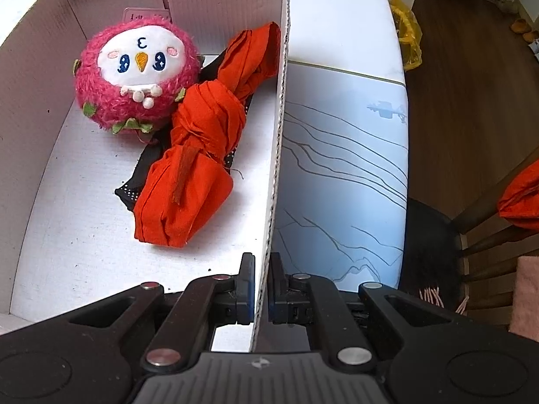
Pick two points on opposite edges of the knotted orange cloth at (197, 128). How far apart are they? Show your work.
Real span ≈ 4.8 cm
Endpoints: (172, 118), (237, 144)
Span in the image = √((237 - 172)² + (144 - 118)²) = 70 px
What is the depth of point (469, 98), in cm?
119.5
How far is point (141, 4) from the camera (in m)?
0.237
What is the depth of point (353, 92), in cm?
27.4
